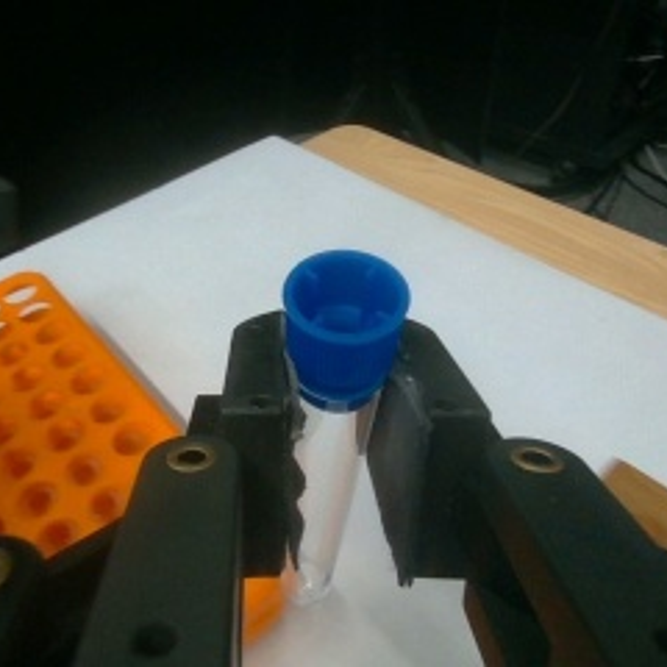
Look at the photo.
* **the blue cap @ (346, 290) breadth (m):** 0.012
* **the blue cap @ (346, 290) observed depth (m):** 0.071
